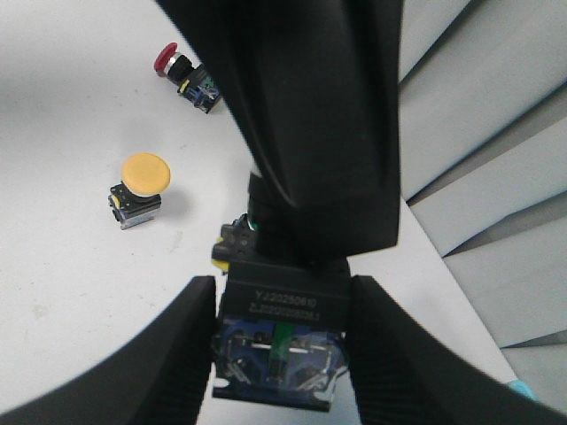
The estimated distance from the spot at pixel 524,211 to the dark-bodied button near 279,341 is 43 cm.
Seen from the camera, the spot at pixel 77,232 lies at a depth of 38 cm.
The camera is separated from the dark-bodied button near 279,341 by 12 cm.
